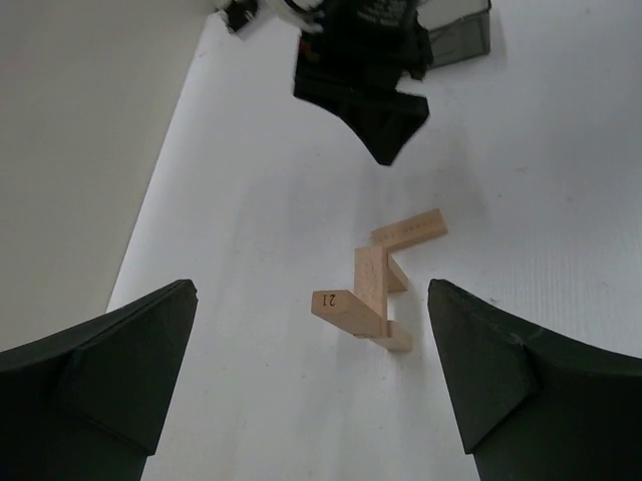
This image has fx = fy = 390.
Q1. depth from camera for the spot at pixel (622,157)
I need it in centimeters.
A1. 35.8 cm

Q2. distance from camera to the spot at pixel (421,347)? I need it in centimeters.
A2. 36.9 cm

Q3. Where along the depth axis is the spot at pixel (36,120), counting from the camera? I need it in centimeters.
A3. 47.9 cm

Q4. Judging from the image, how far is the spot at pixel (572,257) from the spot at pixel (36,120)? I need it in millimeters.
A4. 612 mm

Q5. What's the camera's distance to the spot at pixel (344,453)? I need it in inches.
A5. 14.2 in

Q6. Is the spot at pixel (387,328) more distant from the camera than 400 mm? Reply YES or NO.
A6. NO

